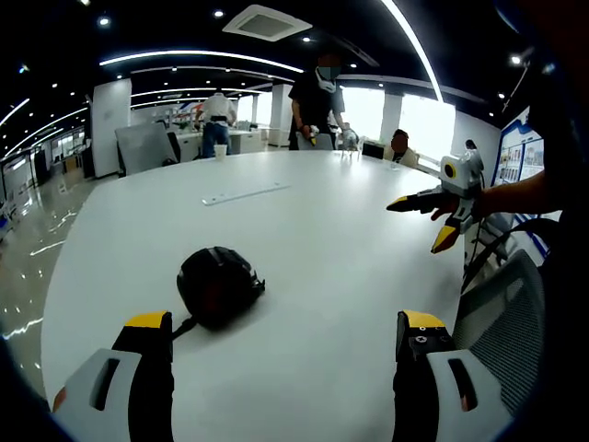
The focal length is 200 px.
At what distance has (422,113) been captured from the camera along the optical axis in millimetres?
3846

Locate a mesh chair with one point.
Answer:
(502,322)

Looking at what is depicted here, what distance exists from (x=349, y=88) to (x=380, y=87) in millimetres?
1072

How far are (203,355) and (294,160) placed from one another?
104.1cm

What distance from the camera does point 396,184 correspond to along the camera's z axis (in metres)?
0.879

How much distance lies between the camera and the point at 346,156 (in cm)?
148.2

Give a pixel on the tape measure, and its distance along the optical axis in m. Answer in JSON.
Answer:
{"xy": [219, 284], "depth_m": 0.180}

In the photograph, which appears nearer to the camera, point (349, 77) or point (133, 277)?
point (133, 277)

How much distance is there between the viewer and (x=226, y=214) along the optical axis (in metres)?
0.453

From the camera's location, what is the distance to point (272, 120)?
18.663 ft

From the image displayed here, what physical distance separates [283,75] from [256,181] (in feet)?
18.675

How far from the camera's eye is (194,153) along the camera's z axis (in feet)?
8.434

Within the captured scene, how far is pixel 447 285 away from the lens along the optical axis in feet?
0.884

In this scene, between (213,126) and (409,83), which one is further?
(409,83)

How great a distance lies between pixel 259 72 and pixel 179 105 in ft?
8.326

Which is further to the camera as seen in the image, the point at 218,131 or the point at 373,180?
the point at 218,131

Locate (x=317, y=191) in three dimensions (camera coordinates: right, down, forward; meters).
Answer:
(0.092, -0.101, 0.648)

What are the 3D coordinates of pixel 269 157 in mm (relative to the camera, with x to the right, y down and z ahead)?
(-122, -368, 1085)

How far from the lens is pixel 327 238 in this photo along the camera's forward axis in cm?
39.8
